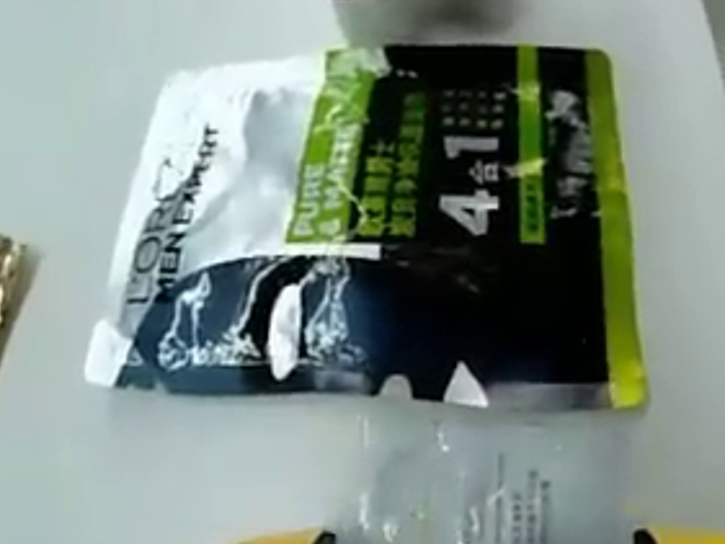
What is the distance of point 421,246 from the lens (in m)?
0.144

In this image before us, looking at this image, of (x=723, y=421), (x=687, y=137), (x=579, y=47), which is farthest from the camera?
(x=579, y=47)

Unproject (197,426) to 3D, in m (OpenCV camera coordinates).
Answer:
(-0.047, 0.042, 0.143)

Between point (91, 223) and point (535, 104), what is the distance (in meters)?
0.156

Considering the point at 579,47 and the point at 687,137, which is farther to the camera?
the point at 579,47

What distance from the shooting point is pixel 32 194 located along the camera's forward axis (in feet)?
0.640

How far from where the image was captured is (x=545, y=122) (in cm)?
15.3

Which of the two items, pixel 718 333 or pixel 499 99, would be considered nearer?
pixel 718 333

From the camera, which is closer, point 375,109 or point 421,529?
point 421,529

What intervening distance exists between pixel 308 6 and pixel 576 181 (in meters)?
0.126

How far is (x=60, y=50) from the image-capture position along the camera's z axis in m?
0.232

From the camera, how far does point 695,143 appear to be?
142 millimetres

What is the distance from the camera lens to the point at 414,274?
0.142m

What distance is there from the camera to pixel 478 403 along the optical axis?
127 millimetres

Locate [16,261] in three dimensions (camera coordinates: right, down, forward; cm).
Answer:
(-13.8, -0.6, 18.4)

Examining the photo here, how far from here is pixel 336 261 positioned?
0.148 metres

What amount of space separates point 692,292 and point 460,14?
0.118 m

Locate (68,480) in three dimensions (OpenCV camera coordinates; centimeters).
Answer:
(-9.6, 6.3, 14.6)

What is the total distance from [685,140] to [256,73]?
5.74 inches

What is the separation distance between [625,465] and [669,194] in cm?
7.8

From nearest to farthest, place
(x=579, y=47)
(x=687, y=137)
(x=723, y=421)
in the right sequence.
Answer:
1. (x=723, y=421)
2. (x=687, y=137)
3. (x=579, y=47)

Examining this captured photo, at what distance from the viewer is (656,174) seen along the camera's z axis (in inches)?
5.56

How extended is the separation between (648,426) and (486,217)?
0.229 ft
